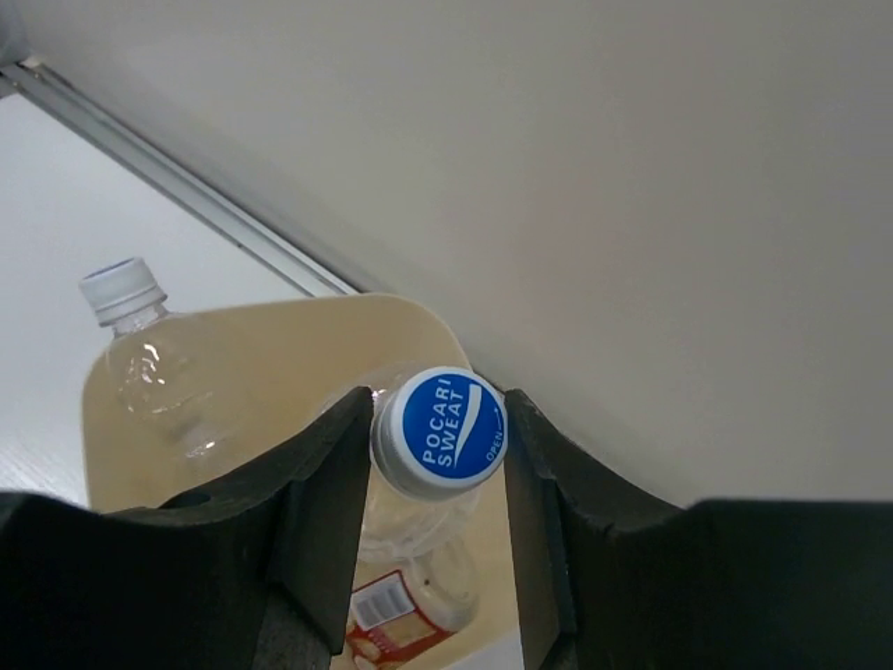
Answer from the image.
Determine if the end effector, advanced 5 cm along its pointing direction, would still be short of the white cap @ (119, 289). Reply YES or NO. YES
Do I correct left or right to get aligned with the white cap @ (119, 289)? Reply in plain English. To grasp the white cap @ (119, 289), the jaws have to slide left.
